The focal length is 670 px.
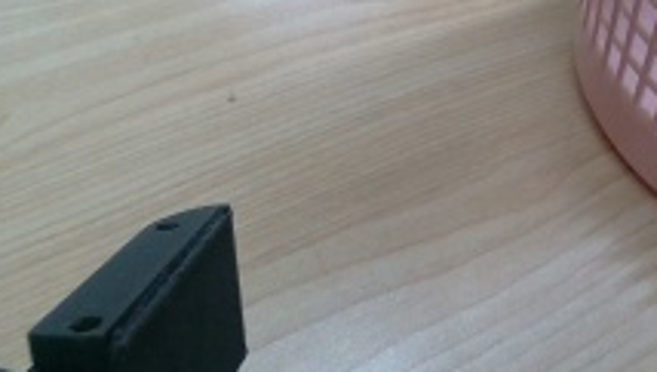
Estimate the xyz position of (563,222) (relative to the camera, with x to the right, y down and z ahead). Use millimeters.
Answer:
(76, 12, 206)

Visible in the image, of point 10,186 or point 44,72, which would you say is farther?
point 44,72

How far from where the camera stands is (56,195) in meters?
0.23

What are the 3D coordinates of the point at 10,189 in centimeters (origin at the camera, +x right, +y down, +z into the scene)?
(-10.1, 0.2, 23.5)

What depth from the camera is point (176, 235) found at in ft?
0.32

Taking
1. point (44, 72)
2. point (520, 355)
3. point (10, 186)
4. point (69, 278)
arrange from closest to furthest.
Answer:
point (520, 355) → point (69, 278) → point (10, 186) → point (44, 72)

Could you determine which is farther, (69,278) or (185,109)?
(185,109)

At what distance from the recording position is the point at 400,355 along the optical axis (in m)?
0.19

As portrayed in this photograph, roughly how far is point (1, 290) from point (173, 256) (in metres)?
0.14

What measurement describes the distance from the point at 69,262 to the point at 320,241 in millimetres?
77

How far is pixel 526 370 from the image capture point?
17.9 cm

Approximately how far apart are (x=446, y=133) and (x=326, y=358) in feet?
0.29

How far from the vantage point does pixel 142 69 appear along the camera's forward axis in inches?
10.27

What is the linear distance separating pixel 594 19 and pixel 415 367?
119mm

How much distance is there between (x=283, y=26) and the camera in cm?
26.8

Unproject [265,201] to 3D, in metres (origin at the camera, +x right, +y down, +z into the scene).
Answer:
(-0.019, 0.005, 0.222)

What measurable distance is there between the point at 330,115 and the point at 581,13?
9.2 cm

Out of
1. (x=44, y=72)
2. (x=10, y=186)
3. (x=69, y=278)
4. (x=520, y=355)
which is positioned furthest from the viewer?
(x=44, y=72)

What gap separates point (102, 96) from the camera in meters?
0.26

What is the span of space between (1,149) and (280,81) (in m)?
0.10

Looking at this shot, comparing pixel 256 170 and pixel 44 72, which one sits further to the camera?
pixel 44 72

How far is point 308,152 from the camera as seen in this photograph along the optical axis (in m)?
0.23

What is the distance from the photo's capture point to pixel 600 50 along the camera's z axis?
0.20 m
